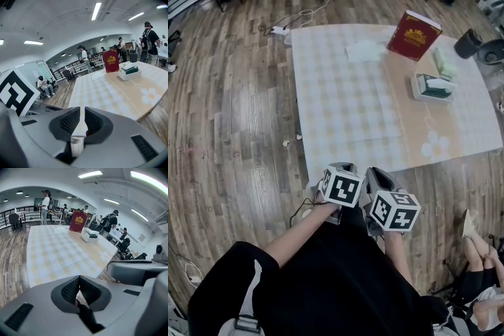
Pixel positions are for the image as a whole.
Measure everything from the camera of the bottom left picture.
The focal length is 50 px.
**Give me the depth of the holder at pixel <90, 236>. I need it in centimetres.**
~53.5 cm

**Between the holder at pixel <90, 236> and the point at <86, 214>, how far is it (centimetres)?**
~29.3 cm

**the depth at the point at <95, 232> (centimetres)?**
~56.1 cm

